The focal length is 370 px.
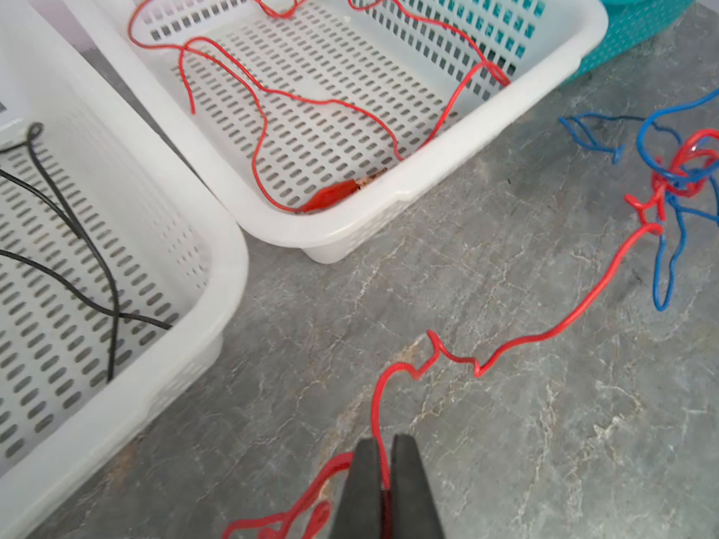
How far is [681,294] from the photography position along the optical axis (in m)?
0.25

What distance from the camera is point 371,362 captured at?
0.787ft

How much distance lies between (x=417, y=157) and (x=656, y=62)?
1.195 feet

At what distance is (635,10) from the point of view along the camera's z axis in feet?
0.89

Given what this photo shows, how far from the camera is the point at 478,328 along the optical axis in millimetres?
247

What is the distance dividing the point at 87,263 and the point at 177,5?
245 mm

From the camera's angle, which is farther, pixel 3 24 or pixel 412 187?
pixel 3 24

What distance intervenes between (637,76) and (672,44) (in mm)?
76

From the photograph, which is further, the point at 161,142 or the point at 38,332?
the point at 38,332

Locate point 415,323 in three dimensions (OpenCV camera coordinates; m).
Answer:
(0.038, 0.033, 0.250)

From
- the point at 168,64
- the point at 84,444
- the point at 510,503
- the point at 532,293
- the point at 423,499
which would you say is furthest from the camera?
the point at 168,64

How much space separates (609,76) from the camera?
350 millimetres

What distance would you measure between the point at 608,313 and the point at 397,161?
0.18 meters

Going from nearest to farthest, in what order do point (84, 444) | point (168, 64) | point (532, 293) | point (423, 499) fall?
point (423, 499), point (84, 444), point (532, 293), point (168, 64)

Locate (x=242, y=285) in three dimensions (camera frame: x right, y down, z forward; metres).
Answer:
(-0.045, 0.005, 0.150)

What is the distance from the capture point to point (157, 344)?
13.9cm

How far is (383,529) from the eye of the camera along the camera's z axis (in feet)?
0.23

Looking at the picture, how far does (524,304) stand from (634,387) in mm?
78

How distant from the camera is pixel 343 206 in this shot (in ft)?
0.53

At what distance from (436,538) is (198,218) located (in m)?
0.14

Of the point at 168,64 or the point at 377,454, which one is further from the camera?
the point at 168,64

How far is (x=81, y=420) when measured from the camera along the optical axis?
13.0 cm

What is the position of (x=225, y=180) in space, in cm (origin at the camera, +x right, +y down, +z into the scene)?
(-5.9, -3.8, 17.0)
